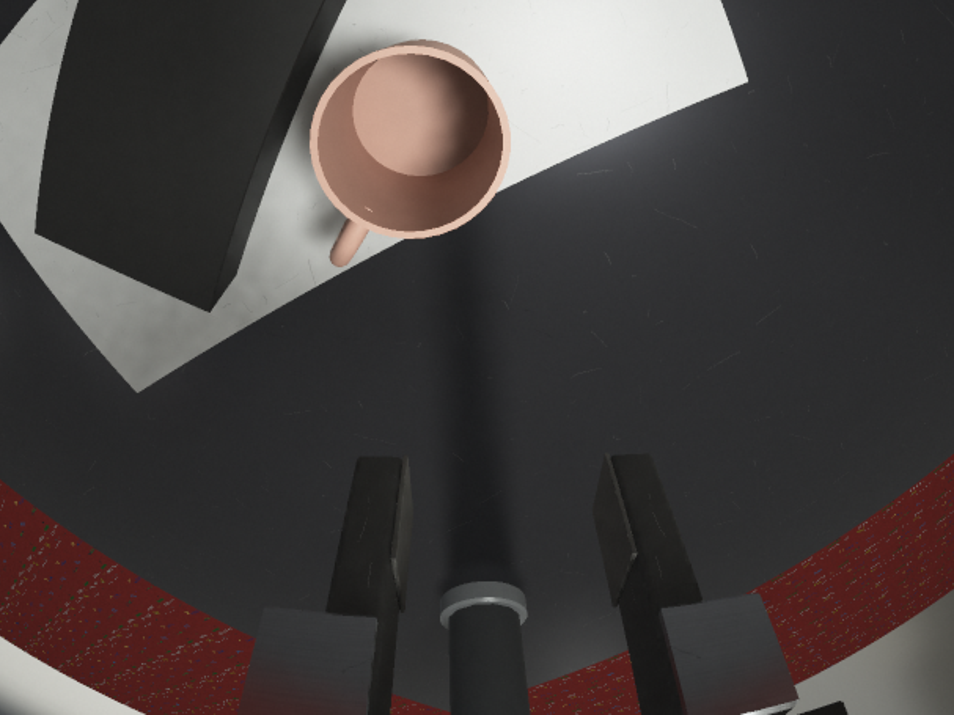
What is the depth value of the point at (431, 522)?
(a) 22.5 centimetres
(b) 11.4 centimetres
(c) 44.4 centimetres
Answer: (c)
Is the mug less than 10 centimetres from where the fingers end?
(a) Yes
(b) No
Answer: (b)
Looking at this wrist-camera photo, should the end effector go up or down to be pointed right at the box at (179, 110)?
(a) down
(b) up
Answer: (b)
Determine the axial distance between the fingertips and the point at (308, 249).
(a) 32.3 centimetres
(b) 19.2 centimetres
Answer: (b)
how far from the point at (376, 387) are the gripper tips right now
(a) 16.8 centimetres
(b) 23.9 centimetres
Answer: (b)
